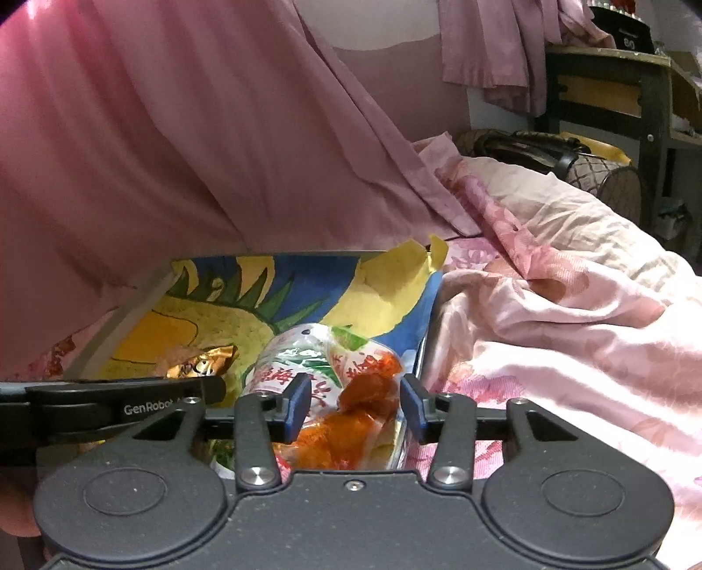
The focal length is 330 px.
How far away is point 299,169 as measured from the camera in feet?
1.562

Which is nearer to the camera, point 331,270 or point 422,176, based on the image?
point 331,270

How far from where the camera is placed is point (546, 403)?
20.4 cm

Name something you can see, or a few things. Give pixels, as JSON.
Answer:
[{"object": "dark desk", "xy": [614, 88]}, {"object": "orange snack packet", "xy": [364, 404]}]

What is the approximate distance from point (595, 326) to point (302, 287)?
0.910 feet

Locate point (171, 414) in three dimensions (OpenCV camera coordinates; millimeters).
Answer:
(-54, 33, 83)

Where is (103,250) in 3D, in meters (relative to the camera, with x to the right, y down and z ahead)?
(-0.392, -0.083, 0.400)

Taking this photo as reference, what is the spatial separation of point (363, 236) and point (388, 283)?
15.0cm

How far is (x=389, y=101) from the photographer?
0.541 meters

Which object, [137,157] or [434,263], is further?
[137,157]

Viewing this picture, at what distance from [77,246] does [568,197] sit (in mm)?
697

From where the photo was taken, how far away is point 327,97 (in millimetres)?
382

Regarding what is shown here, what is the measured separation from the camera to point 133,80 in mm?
303

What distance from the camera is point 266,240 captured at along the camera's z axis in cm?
50.7

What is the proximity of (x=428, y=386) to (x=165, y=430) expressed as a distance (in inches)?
7.07

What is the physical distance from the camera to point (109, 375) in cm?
28.9

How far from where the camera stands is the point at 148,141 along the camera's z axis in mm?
392
